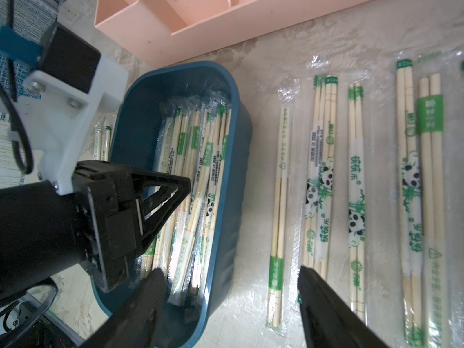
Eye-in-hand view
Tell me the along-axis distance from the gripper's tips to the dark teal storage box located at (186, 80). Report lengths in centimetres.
Roughly 17.0 centimetres.
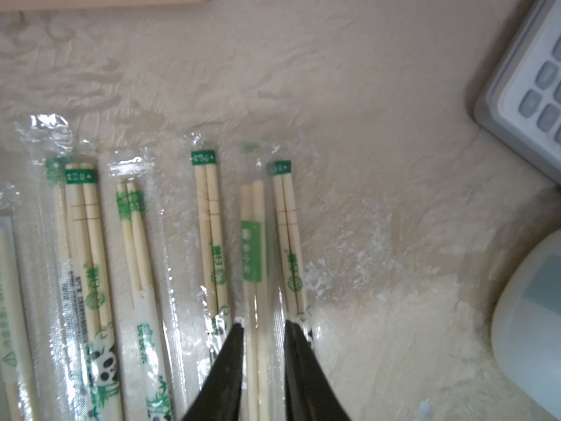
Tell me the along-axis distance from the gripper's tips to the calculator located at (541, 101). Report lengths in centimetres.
Roughly 6.0 centimetres.
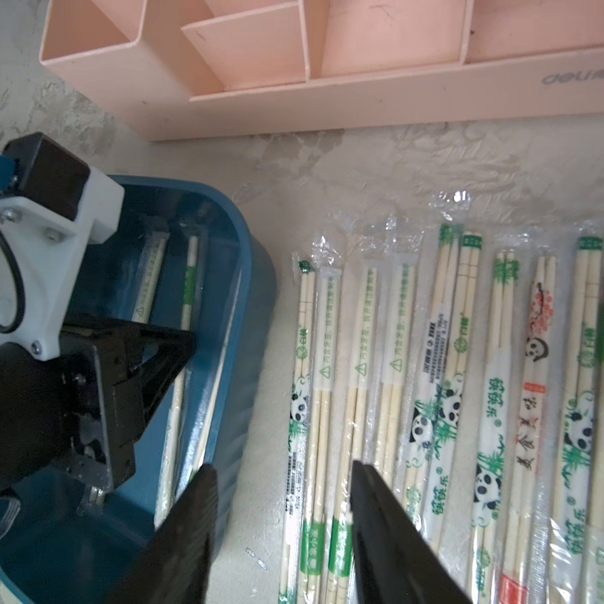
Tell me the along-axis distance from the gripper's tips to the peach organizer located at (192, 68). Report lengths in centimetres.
Roughly 19.6 centimetres.
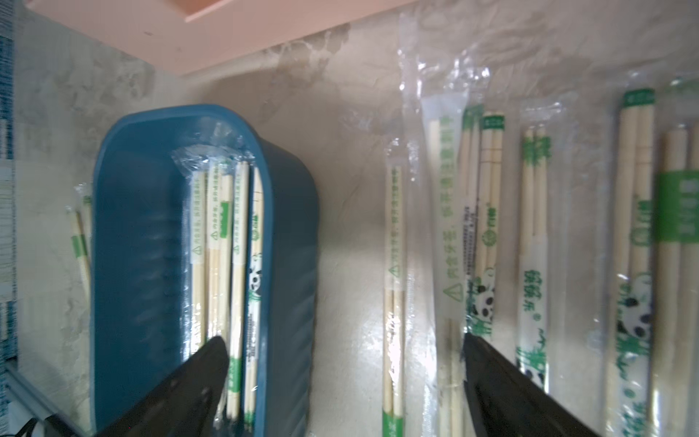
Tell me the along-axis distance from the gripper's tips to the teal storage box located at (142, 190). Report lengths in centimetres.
Roughly 13.1 centimetres.
